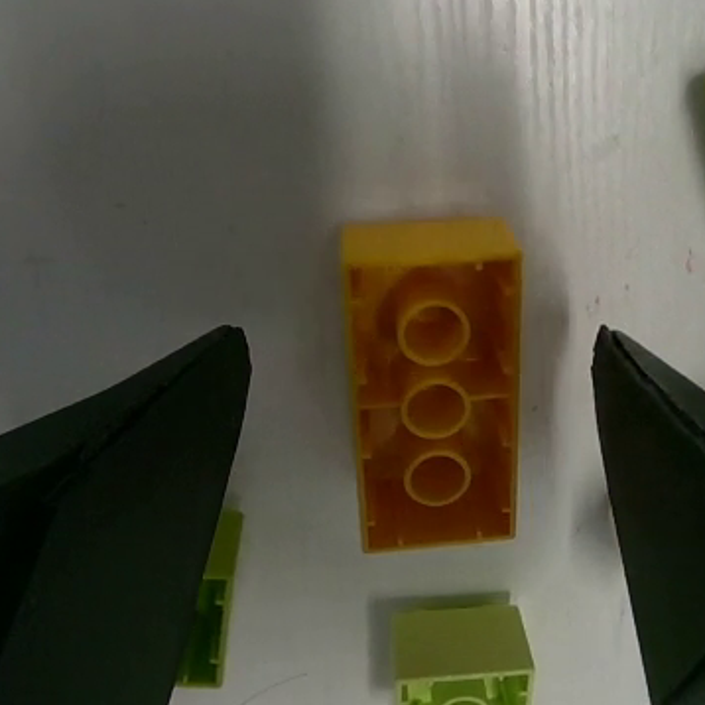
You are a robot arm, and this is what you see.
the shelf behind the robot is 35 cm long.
Check the distance from my fingertips to the upturned yellow-orange brick at (x=432, y=390). [inches] Leave out the unit. Answer: 0.4
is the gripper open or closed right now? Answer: it's open, with a wide gap between the fingers.
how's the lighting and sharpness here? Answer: it's fairly dim with soft shadows and the image is a bit grainy and soft.
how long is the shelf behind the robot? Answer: 35 cm
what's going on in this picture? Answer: a gripper with two black fingers is over a pale surface, with an upside-down yellow-orange toy brick between the fingers and some green bricks near the edges.
How far from the tips of my gripper is the lime brick at (x=461, y=654) in inches? Leave out the unit. Answer: 3.1
